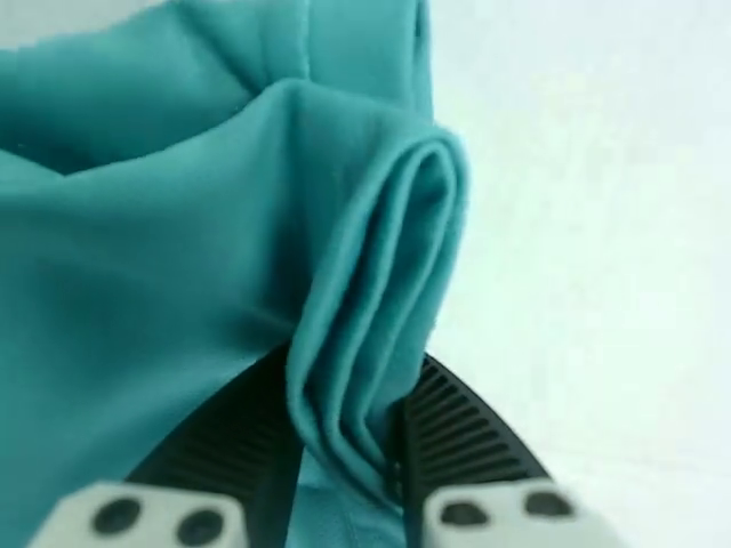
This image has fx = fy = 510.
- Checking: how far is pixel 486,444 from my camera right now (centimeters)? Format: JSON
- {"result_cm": 9.1}
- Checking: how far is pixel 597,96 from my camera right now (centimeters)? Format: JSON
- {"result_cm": 10.8}
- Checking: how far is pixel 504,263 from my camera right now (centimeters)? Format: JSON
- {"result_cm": 12.5}
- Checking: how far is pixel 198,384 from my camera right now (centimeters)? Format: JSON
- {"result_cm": 12.9}
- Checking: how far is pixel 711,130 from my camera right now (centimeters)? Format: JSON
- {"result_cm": 11.0}
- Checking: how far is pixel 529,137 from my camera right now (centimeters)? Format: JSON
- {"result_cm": 11.2}
